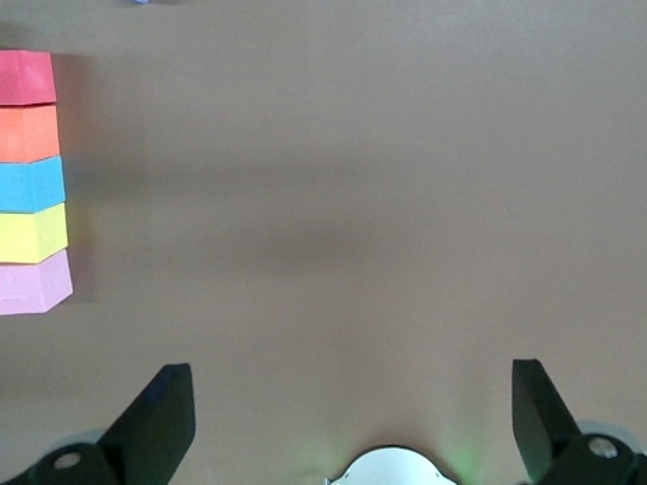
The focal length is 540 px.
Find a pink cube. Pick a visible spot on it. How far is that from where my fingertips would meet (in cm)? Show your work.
Where the fingertips would meet: at (353, 371), depth ~ 16.4 cm
Pink cube: at (27, 290), depth ~ 64.3 cm
Forward = object depth - fingertip depth = 64.3 - 16.4 = 47.9 cm
Right of the fingertips ~ -42.3 cm
Down from the fingertips ~ 7.9 cm
Straight-line distance = sqrt(forward**2 + right**2 + down**2) = sqrt(47.9**2 + (-42.3)**2 + 7.9**2) = 64.4 cm
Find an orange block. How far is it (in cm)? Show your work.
Pixel: (11, 133)
Edge pixels: (14, 108), (17, 161)
Size in the image = sqrt((17 - 14)**2 + (161 - 108)**2) = 53 px
Real size ~ 6.1 cm
Depth = focal length * real size / size in the image = 540 * 6.1 / 53 = 62.2 cm
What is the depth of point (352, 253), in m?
0.69
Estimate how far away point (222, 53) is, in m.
0.65
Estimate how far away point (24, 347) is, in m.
0.73
